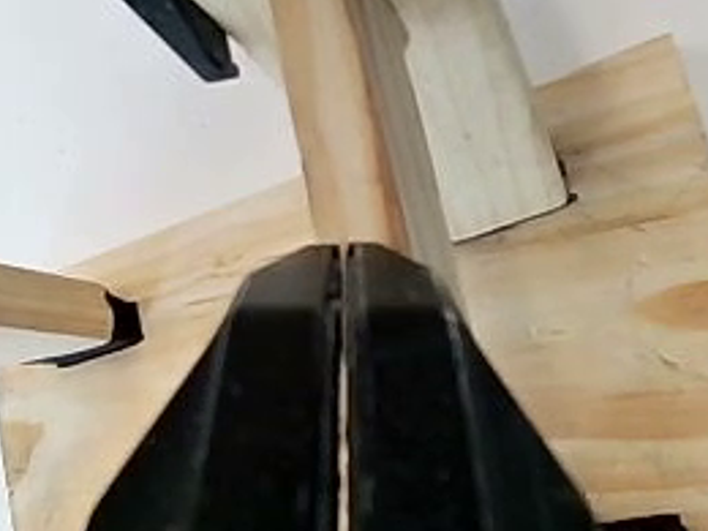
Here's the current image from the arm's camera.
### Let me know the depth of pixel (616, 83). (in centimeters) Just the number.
20.3

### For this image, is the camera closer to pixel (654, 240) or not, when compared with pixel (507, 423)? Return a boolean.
false

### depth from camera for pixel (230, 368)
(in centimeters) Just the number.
7.2

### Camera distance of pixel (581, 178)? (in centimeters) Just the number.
20.3

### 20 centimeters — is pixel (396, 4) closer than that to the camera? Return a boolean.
true

